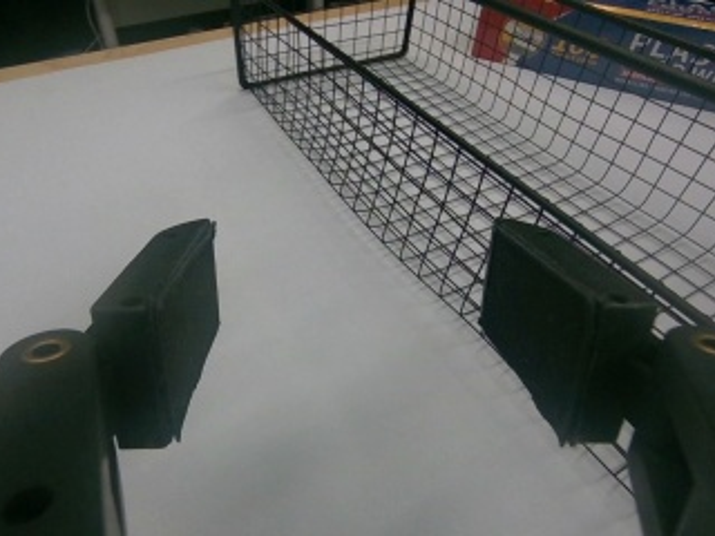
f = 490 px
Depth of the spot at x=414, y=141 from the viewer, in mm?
326
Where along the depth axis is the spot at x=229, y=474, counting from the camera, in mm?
159
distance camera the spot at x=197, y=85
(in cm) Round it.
36
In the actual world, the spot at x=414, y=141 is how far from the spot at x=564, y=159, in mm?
95
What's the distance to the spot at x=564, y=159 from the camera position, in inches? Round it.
13
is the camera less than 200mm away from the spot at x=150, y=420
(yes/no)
yes
